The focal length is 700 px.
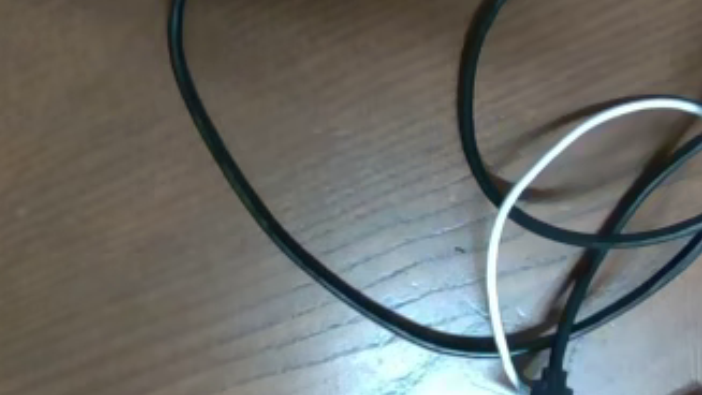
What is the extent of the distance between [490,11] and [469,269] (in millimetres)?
84

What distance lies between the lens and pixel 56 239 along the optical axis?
0.238m

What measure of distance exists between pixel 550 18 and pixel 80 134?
0.158m

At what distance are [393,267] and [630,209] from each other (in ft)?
0.265

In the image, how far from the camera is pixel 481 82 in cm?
22.7

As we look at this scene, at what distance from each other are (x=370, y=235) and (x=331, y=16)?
0.072 meters

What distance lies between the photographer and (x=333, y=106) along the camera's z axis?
0.230 metres

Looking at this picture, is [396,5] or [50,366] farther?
[50,366]

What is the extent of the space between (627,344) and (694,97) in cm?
8.6

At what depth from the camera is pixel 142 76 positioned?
23.0 centimetres

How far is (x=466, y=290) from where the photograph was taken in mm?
237

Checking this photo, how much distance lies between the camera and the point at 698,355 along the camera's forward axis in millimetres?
238

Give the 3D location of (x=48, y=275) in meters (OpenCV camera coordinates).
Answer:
(-0.104, 0.027, 0.240)

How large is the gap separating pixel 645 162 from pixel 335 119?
10.3 cm

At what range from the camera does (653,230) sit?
0.214 meters

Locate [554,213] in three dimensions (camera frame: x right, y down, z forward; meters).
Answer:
(0.069, 0.006, 0.233)

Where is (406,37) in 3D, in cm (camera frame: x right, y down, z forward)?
(1.8, -5.1, 22.6)

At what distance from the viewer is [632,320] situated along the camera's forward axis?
237mm

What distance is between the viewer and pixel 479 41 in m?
0.224
